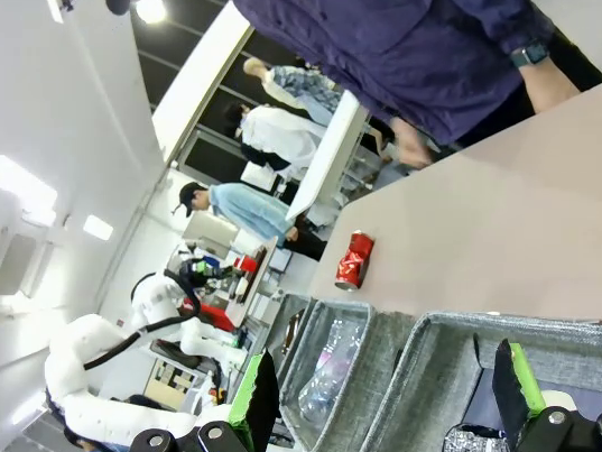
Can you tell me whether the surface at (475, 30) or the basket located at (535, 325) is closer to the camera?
The basket located at (535, 325).
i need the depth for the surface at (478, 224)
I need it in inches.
About 20.6 in.
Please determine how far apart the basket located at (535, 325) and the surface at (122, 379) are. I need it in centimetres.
About 518.5 cm.
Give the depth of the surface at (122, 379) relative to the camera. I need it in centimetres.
About 449.1 cm.
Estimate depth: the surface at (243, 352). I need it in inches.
About 98.3 in.
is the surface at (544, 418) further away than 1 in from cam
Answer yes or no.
Yes.
